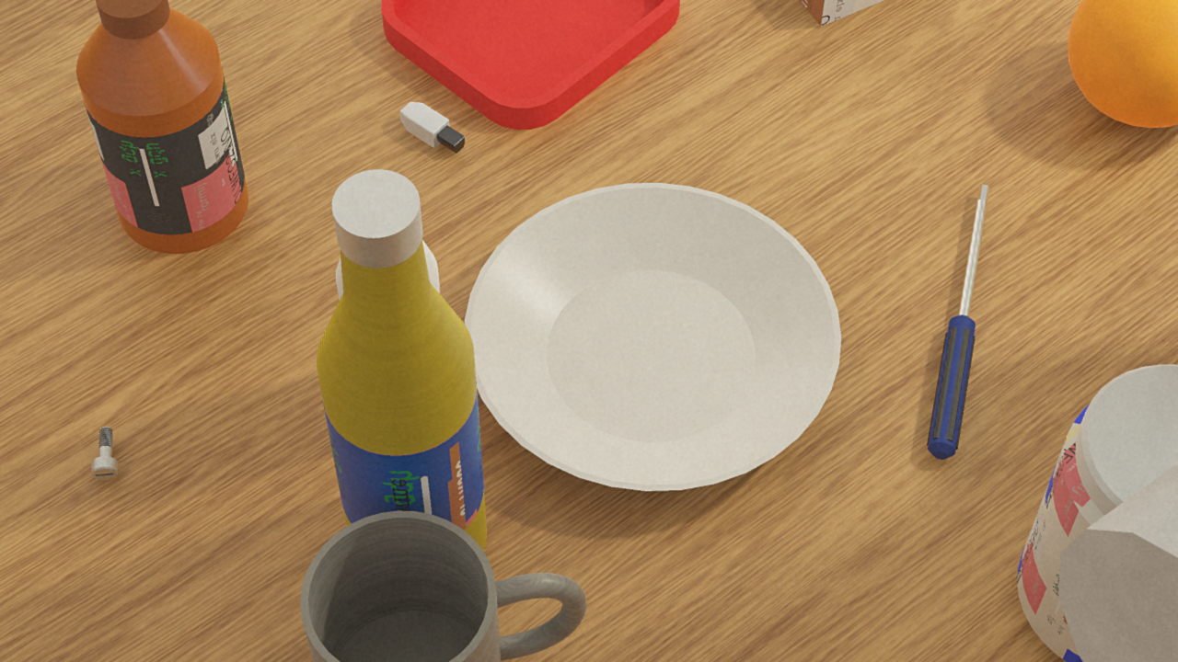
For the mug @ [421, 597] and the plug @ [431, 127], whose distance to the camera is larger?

The plug

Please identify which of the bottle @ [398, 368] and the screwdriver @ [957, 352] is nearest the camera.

The bottle

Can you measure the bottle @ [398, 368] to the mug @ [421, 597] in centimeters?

14.6cm

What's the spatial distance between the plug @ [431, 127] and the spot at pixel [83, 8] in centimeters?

21.0cm

